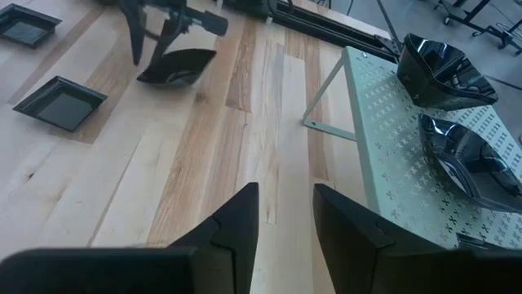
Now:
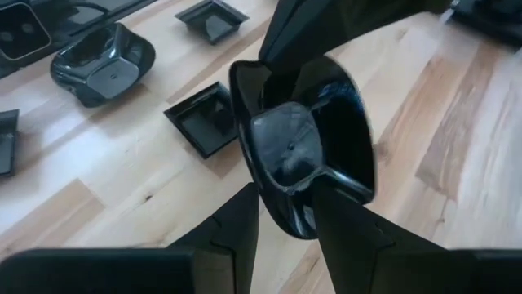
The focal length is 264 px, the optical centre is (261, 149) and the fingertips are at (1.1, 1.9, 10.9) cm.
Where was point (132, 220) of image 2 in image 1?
[22, 194]
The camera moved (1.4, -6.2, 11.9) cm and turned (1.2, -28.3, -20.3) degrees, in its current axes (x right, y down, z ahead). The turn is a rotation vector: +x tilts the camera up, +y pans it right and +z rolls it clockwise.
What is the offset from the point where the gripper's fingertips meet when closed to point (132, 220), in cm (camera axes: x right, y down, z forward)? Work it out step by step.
Match in image 1: (22, 194)
Lens distortion: small
Without the rotation = (22, 194) rotated by (-1.2, 28.3, 20.3) degrees = (193, 143)
Parallax in y = 143 − 220 = -77 px
Pixels from centre = 143 − 149 = -6 px
Depth = (focal length × move down − pixels from centre × move ahead) ÷ parallax = (264 × (-6.2) − (-6) × 11.9) ÷ (-77) = (-1636.8 − (-71.4)) ÷ (-77) = -1565.4 ÷ (-77) = 20.3 cm
Right of the camera = (x − centre x) × depth ÷ focal length = (132 − 261) × 20.3 ÷ 264 = -9.9 cm
Down from the camera = (y − centre y) × depth ÷ focal length = (220 − 149) × 20.3 ÷ 264 = 5.5 cm
Offset = (right, down, depth) − fingertips = (-9.9, 5.5, 20.3) − (1.1, 1.9, 10.9) = (-11.0, 3.6, 9.4) cm
Between the fingers? no
